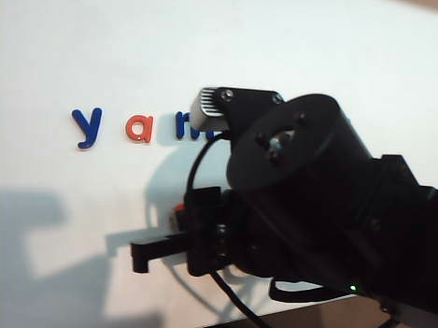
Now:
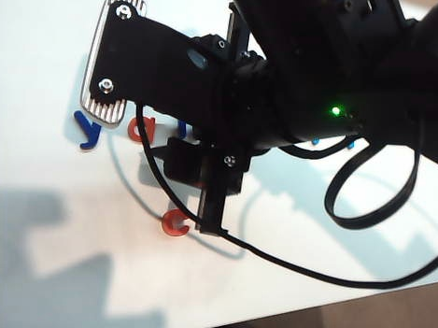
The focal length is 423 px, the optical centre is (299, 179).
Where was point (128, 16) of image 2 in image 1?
moved
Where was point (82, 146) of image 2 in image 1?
[80, 145]
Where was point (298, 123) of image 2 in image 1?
moved
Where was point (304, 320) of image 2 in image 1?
[304, 319]
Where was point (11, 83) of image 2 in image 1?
[9, 84]
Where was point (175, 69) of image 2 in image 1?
moved
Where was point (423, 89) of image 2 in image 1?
moved
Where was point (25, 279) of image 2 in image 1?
[24, 279]
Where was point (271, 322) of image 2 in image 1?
[270, 322]
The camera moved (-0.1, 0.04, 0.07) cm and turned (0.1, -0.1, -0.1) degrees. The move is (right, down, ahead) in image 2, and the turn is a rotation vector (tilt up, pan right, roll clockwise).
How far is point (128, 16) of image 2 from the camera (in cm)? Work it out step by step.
Same point in image 1: it moved, so can't triangulate
Estimated depth ≈ 22.8 cm
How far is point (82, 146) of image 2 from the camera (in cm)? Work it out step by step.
Same point in image 1: (80, 145)
Lens distortion: small
Without the rotation = (80, 145) rotated by (-0.1, 0.1, 0.1) degrees = (81, 145)
Shift in x = 81 − 82 = -1 px, too small to triangulate
Estimated depth ≈ 34.6 cm
